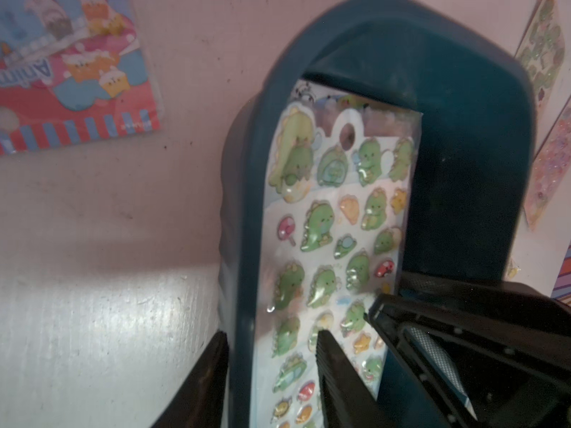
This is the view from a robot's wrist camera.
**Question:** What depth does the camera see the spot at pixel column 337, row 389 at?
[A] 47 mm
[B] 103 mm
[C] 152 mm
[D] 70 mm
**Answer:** [D] 70 mm

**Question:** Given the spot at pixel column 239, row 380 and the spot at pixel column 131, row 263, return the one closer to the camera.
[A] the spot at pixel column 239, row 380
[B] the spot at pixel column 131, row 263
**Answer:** [A] the spot at pixel column 239, row 380

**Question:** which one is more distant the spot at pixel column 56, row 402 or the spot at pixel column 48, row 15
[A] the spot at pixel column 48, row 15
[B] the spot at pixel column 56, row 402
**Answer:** [B] the spot at pixel column 56, row 402

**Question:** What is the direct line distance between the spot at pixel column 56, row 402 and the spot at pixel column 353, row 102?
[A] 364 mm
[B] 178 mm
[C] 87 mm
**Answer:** [B] 178 mm

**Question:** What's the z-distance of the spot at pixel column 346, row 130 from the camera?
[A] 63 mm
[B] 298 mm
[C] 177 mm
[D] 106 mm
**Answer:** [D] 106 mm

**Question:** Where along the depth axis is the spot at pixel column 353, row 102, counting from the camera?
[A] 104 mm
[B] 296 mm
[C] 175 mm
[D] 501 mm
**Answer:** [A] 104 mm

